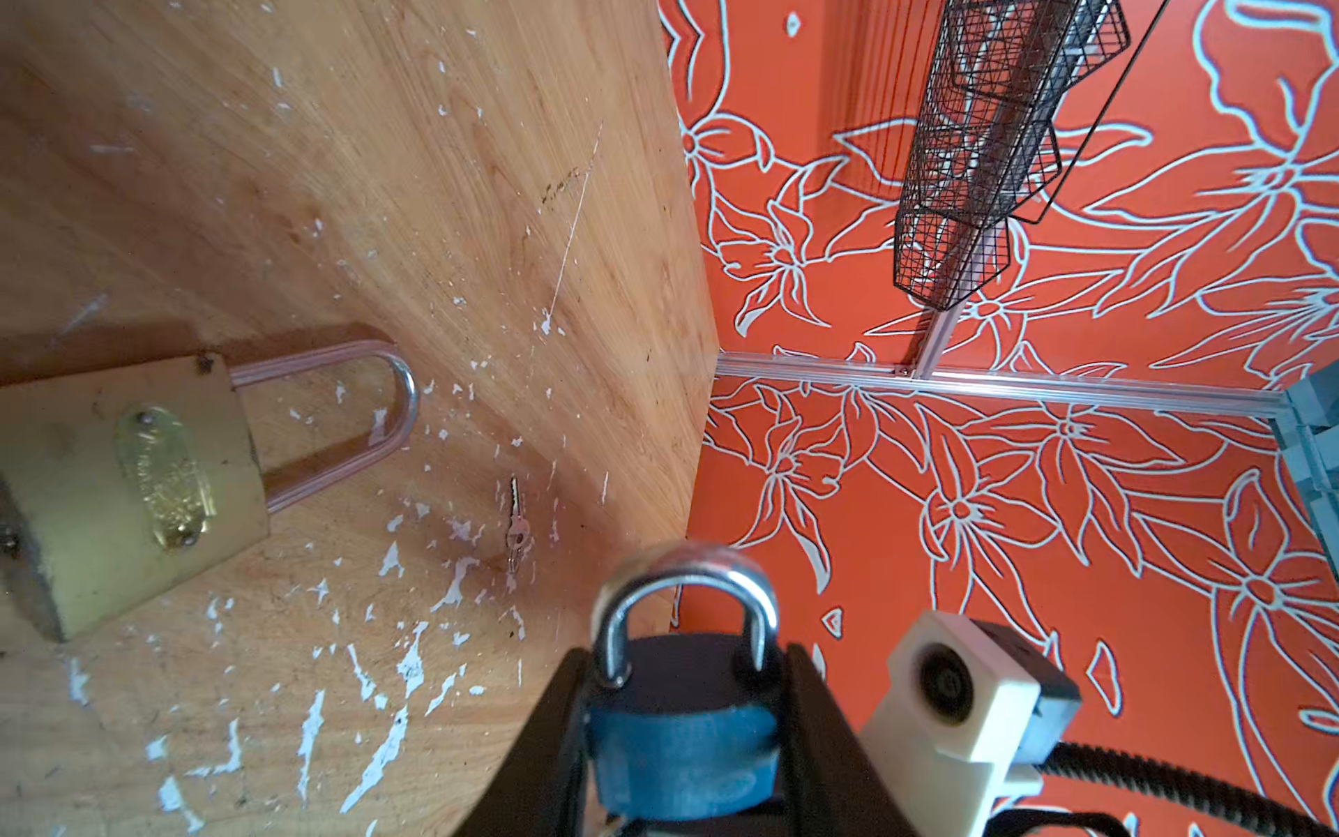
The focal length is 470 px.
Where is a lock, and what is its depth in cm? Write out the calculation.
Pixel: (685, 695)
Edge pixels: (596, 679), (781, 684)
Size in pixels = √((781 − 596)² + (684 − 679)²) = 185 px
Physical size ≈ 3.3 cm
Distance from the camera = focal length × physical size / size in pixels = 470 × 3.3 / 185 = 8.4 cm
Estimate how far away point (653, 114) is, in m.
0.485
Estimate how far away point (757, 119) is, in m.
0.579
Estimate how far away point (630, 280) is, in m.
0.458
